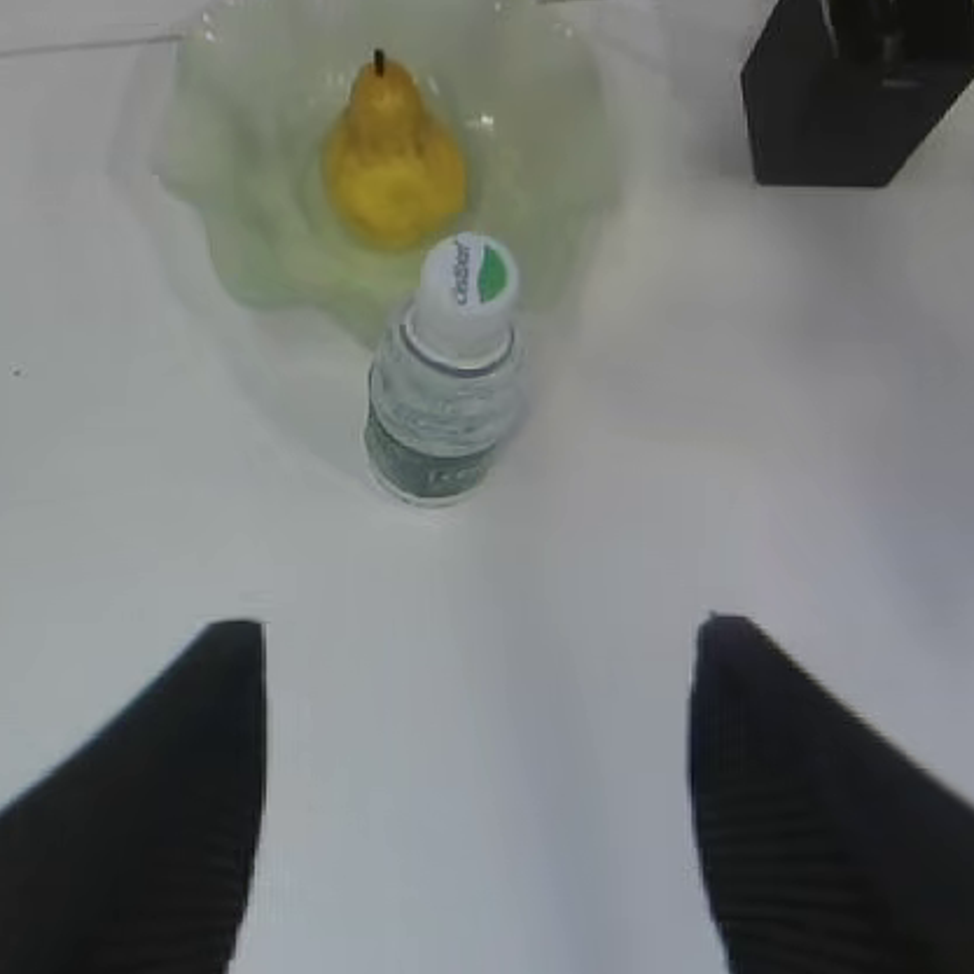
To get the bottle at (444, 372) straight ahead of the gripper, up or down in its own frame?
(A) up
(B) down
B

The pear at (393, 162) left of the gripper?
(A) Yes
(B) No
A

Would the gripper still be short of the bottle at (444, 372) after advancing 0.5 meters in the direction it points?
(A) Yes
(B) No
B

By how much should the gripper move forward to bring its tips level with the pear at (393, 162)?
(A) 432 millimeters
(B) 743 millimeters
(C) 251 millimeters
A

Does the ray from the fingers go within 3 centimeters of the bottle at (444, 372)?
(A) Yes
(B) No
B

